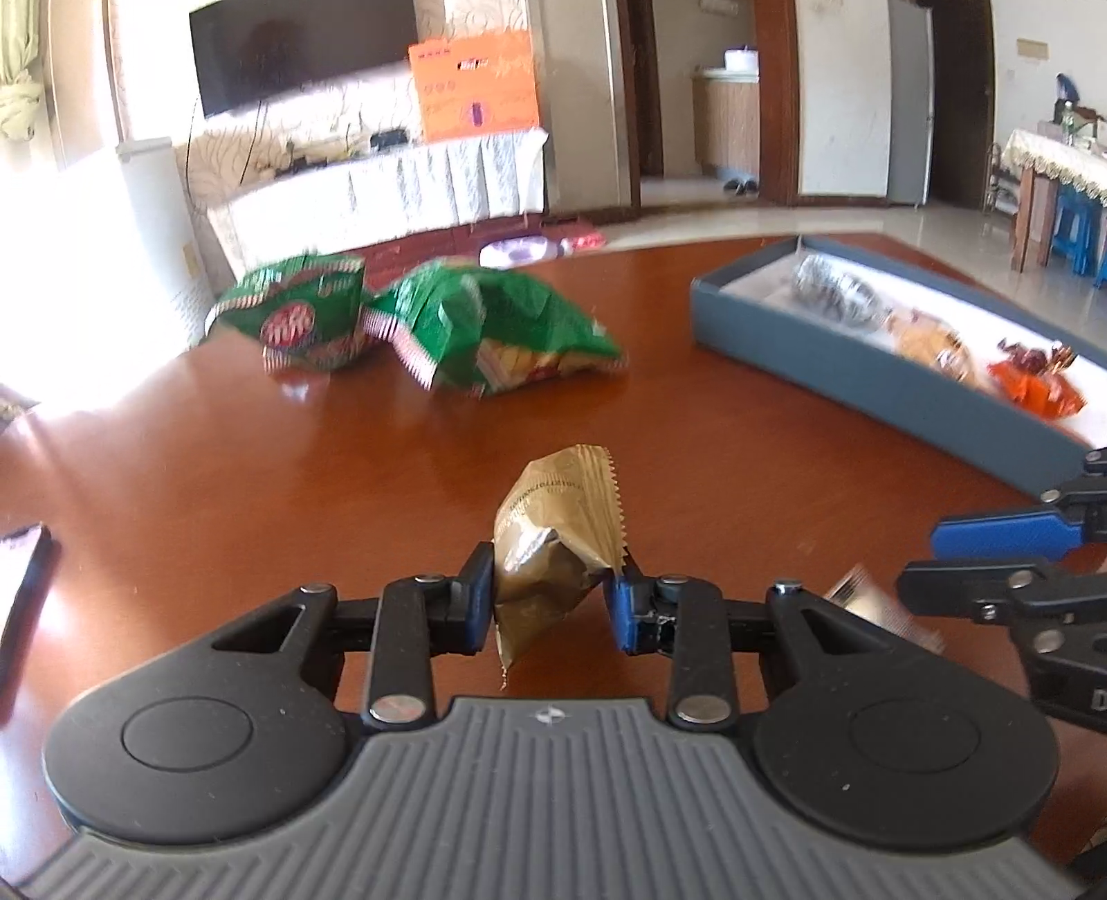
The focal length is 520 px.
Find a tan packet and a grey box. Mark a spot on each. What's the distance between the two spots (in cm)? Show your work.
Tan packet: at (559, 523), depth: about 12.1 cm
Grey box: at (928, 408), depth: about 20.9 cm
Difference across the image: about 18.8 cm
Depth difference = 20.9 - 12.1 = 8.8 cm
Straight-line distance = sqrt(difference across the image^2 + depth difference^2) = sqrt(18.8^2 + 8.8^2) = 20.8 cm
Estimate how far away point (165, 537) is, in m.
0.219
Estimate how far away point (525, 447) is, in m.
0.254
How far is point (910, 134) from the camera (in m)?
2.360
